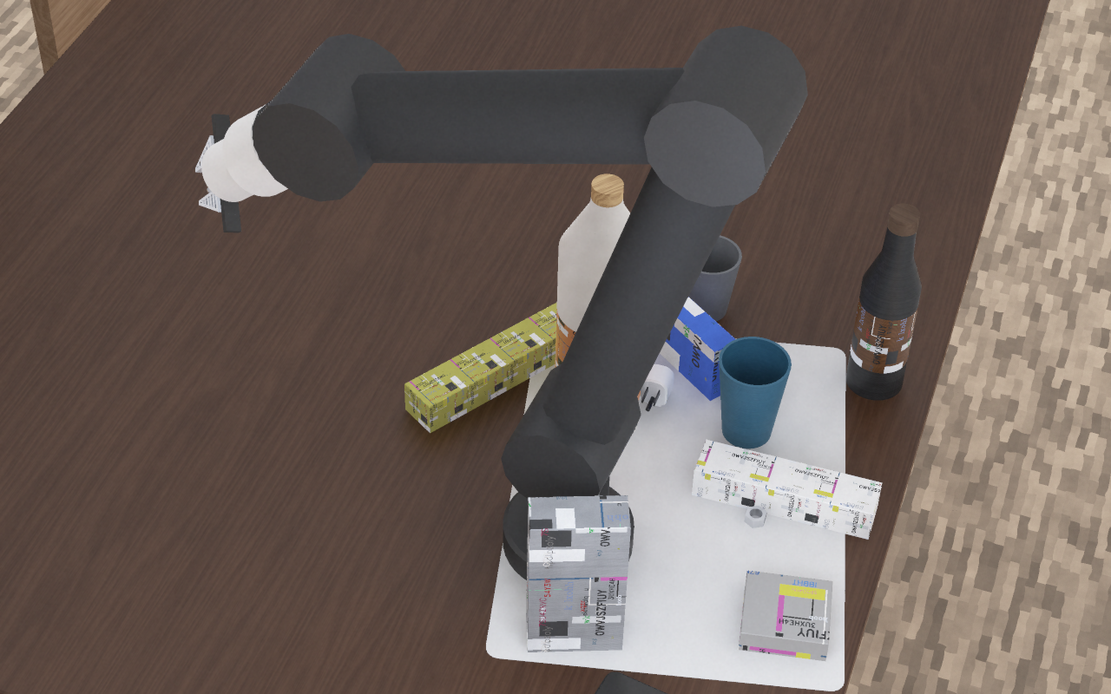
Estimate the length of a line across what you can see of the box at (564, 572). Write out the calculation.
Actual size ~ 8.9 cm
Opposite edges: (526, 572), (626, 574)
Size in the image = sqrt((626 - 526)**2 + (574 - 572)**2) = 100 px
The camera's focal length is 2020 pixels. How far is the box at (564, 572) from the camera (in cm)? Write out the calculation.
Distance = focal length * actual size / size in the image = 2020 * 8.9 / 100 = 179.8 cm
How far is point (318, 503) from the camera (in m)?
1.993
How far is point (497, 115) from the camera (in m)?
1.573
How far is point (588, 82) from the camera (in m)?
1.554
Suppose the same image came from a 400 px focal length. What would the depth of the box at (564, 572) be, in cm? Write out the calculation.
Distance = focal length * actual size / size in the image = 400 * 8.9 / 100 = 35.6 cm
